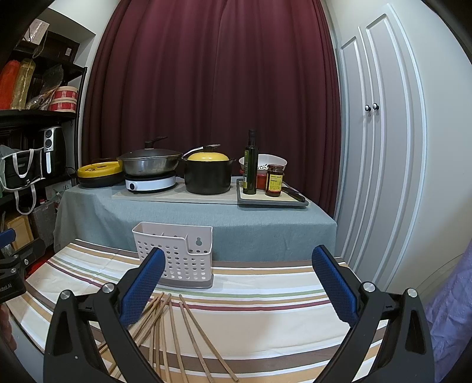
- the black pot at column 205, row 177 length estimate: 0.209 metres.
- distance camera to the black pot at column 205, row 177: 0.743 metres.
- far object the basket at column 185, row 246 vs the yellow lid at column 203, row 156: The yellow lid.
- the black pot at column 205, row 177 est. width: 0.143 metres.
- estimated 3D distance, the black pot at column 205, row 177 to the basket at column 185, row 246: 0.424 metres.
